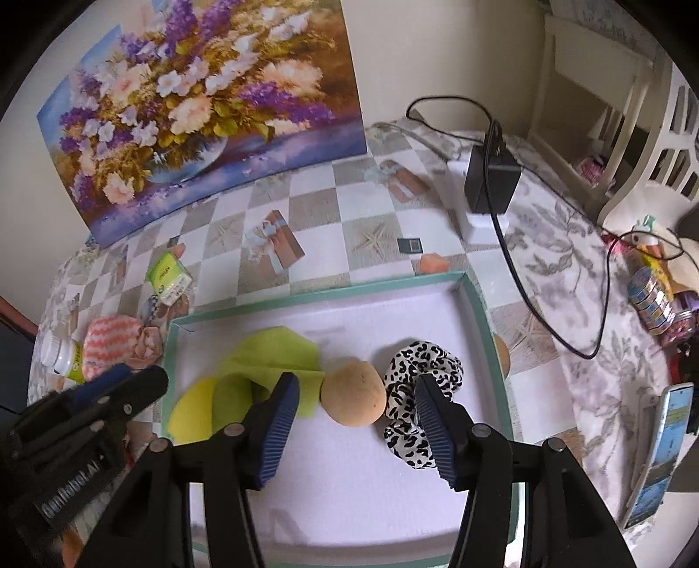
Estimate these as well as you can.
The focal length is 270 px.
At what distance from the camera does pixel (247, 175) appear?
0.358 metres
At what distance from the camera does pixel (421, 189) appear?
0.303 metres
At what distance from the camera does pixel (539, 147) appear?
0.345 metres
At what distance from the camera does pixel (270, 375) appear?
0.175 metres
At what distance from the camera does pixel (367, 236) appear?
0.279 metres
